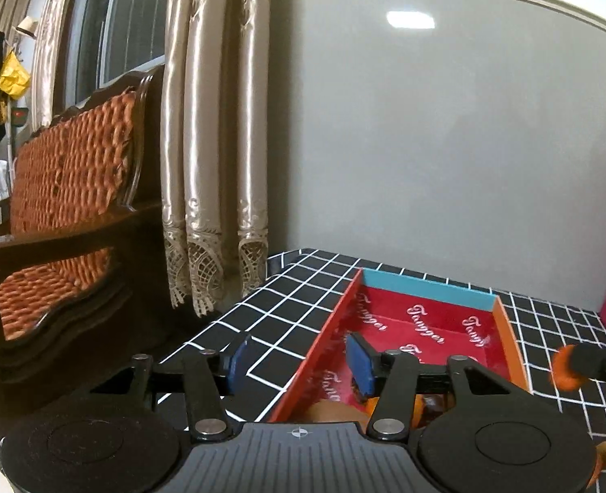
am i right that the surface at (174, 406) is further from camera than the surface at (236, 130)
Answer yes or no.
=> no
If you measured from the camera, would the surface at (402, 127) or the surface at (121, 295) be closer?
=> The surface at (402, 127) is nearer the lens.
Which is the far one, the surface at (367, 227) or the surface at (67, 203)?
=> The surface at (67, 203) is further away.
